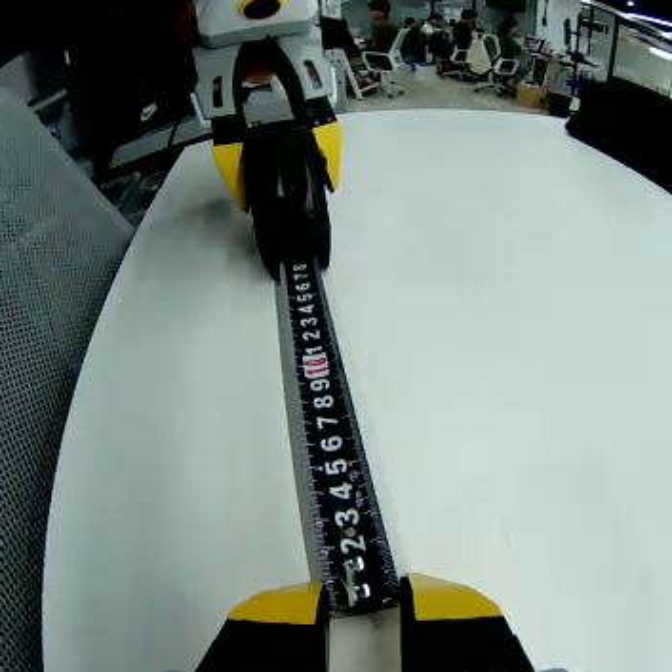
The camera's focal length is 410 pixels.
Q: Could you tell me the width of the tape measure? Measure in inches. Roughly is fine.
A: 1 inch
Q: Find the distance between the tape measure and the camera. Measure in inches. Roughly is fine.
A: 5 inches
